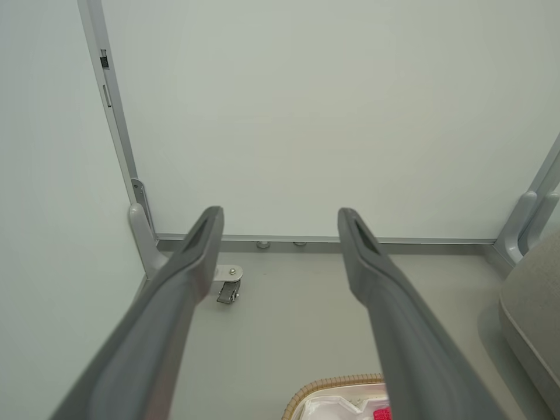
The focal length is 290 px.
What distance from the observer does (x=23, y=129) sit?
27.3cm

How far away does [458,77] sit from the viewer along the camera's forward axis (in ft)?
1.766

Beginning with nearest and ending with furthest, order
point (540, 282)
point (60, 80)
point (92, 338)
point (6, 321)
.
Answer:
point (6, 321) < point (60, 80) < point (92, 338) < point (540, 282)

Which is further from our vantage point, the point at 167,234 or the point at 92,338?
the point at 167,234

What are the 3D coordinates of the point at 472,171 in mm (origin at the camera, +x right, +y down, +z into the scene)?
(451, -90, 663)

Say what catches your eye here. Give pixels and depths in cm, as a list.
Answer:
- basket (327, 387): 39.1 cm

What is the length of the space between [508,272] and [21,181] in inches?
40.19

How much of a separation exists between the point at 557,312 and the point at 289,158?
532mm

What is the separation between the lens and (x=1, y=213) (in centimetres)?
25.2

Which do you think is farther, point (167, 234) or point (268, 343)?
point (167, 234)

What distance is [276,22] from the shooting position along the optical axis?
465mm

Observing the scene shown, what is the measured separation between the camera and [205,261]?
8.2cm

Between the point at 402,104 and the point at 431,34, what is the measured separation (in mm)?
127

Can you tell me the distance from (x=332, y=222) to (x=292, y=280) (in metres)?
0.178

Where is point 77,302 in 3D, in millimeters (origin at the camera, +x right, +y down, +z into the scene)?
(-276, 126, 376)

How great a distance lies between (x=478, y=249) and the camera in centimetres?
85.6

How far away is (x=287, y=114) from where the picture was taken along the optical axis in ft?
1.836

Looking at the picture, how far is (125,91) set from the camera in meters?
0.513
